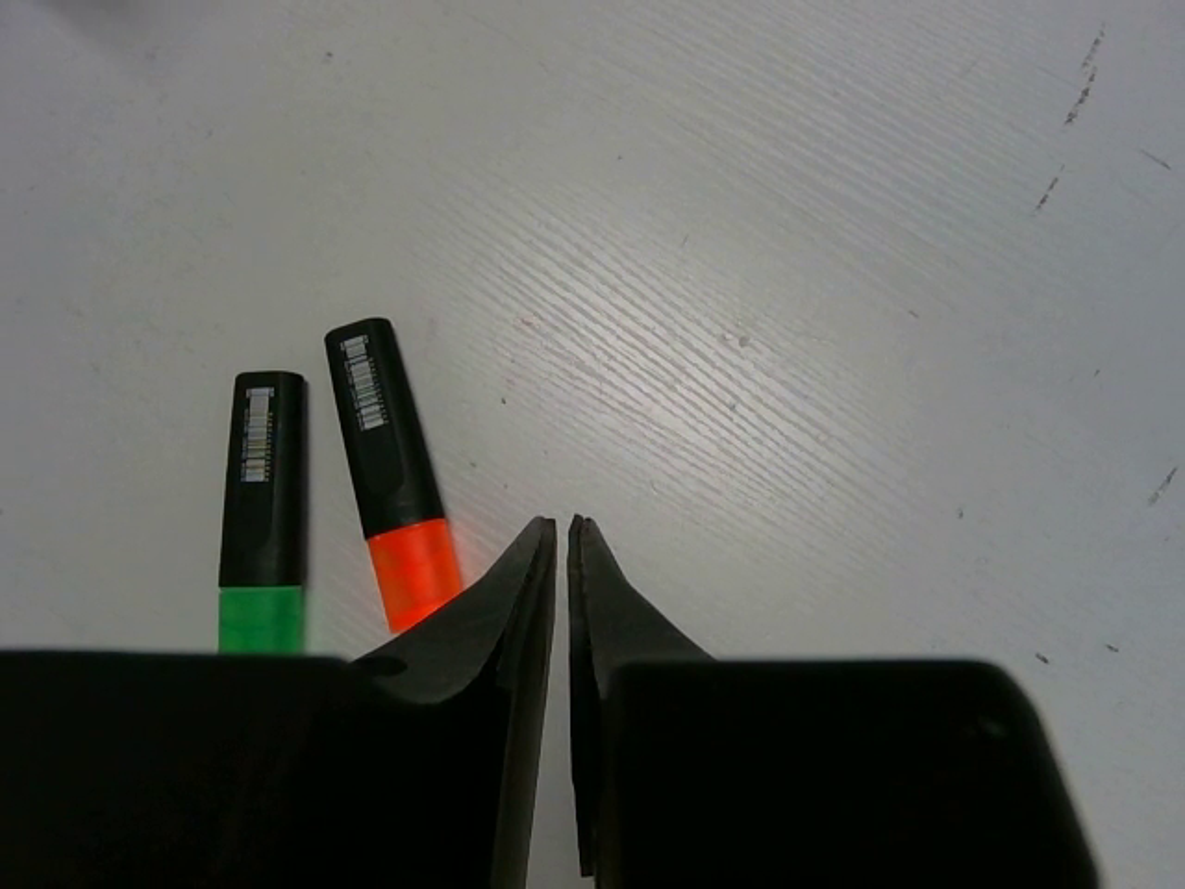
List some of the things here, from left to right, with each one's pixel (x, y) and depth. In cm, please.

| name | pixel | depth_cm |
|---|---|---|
| green black highlighter | [261, 573] | 23.5 |
| orange black highlighter | [406, 530] | 23.3 |

